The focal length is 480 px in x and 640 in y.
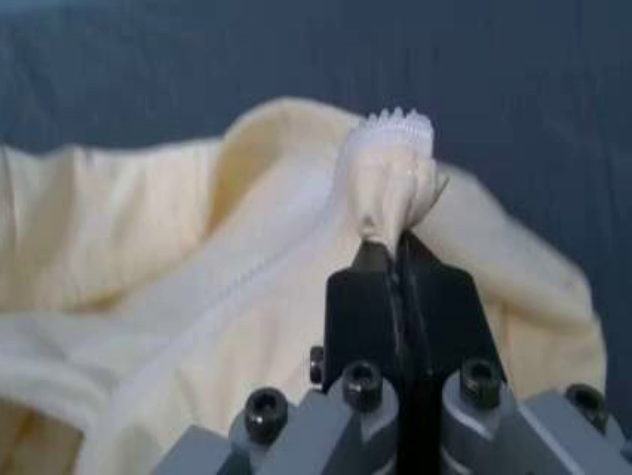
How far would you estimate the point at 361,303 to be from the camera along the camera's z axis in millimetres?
110

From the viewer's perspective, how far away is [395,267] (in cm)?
12.6

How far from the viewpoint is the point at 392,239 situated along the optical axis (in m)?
0.13

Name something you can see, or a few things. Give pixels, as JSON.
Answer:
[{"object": "garment", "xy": [95, 245]}, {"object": "sofa", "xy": [614, 83]}]

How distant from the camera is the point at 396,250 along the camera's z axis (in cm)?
13.2
